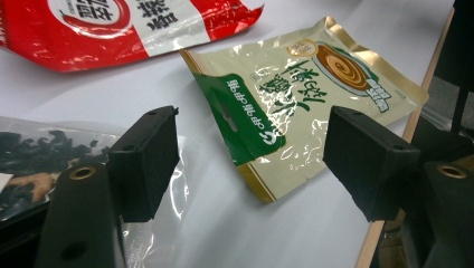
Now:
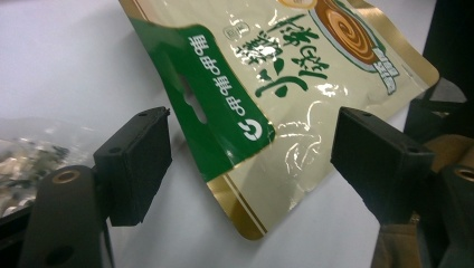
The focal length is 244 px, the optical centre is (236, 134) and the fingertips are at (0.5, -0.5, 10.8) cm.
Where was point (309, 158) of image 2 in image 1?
[311, 157]
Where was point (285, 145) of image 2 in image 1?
[293, 148]
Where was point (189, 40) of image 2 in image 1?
[227, 83]
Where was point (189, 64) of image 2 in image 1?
[227, 98]
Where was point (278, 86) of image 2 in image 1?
[288, 109]
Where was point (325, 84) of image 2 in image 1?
[324, 106]
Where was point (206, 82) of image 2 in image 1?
[237, 108]
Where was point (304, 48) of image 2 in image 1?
[307, 83]
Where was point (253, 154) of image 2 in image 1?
[269, 153]
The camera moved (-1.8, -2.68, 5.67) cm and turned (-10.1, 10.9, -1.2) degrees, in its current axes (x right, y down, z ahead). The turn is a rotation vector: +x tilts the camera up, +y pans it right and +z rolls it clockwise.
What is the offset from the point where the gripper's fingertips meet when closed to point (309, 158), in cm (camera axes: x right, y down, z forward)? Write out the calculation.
Match in image 1: (311, 157)
Lens distortion: small
Corrected for the turn = (311, 157) rotated by (10.1, -10.9, 1.2) degrees = (262, 115)
Disparity in x = 262 − 309 = -47 px
Pixels from centre = 262 − 236 = 26 px
Depth = (focal length × move right − pixels from centre × move ahead) / disparity = (244 × (-1.8) − 26 × 5.67) / (-47) = (-439.2 − 147.42) / (-47) = -586.62 / (-47) = 12.5 cm
Right of the camera = (x − centre x) × depth / focal length = (309 − 236) × 12.5 / 244 = 3.7 cm
Down from the camera = (y − centre y) × depth / focal length = (158 − 134) × 12.5 / 244 = 1.2 cm
Offset = (right, down, depth) − fingertips = (3.7, 1.2, 12.5) − (0.5, -0.5, 10.8) = (3.2, 1.7, 1.7) cm
Between the fingers? no
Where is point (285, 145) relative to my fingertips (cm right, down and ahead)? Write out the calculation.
Match in image 1: (293, 148)
Lens distortion: small
Corrected for the turn = (293, 148) rotated by (10.1, -10.9, 1.2) degrees = (246, 106)
Disparity in x = 246 − 285 = -39 px
Pixels from centre = 246 − 236 = 10 px
Depth = (focal length × move right − pixels from centre × move ahead) / disparity = (244 × (-1.8) − 10 × 5.67) / (-39) = (-439.2 − 56.7) / (-39) = -495.9 / (-39) = 12.7 cm
Right of the camera = (x − centre x) × depth / focal length = (285 − 236) × 12.7 / 244 = 2.6 cm
Down from the camera = (y − centre y) × depth / focal length = (145 − 134) × 12.7 / 244 = 0.6 cm
Offset = (right, down, depth) − fingertips = (2.6, 0.6, 12.7) − (0.5, -0.5, 10.8) = (2.1, 1.1, 1.9) cm
Between the fingers? no
